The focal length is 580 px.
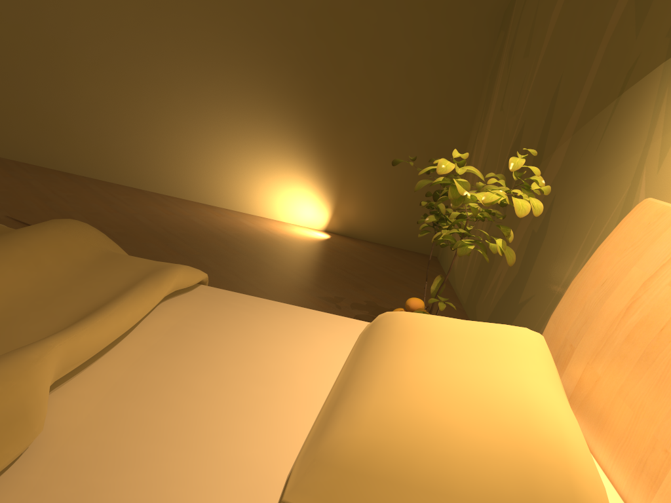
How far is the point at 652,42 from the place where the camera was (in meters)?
1.79

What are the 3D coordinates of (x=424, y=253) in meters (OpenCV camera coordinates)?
(0.68, 0.01, 4.47)

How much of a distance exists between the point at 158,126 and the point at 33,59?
3.32 ft

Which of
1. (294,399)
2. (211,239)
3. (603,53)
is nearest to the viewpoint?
(294,399)

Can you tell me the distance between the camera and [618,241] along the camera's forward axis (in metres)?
1.48

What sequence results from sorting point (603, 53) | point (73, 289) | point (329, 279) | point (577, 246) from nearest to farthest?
point (73, 289), point (577, 246), point (603, 53), point (329, 279)

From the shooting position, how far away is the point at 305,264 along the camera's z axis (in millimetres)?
3450

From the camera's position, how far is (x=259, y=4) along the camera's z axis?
4.09 metres

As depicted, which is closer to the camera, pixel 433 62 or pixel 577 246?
pixel 577 246

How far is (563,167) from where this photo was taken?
7.48 ft

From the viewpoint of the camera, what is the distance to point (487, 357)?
1.09m

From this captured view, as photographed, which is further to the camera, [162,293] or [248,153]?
[248,153]

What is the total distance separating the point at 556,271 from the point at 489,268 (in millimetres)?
868

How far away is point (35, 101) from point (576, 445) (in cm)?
454

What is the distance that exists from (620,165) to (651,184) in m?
0.23

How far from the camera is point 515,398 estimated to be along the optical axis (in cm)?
93

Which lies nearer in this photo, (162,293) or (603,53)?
(162,293)

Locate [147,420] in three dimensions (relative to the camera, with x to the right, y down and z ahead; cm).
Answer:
(-31, 28, 96)

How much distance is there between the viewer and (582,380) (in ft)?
4.34

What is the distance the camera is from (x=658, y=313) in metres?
1.18

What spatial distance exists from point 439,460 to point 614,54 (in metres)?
1.78

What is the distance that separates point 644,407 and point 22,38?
15.1ft

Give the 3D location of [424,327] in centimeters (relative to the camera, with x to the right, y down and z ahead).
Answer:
(19, 16, 123)
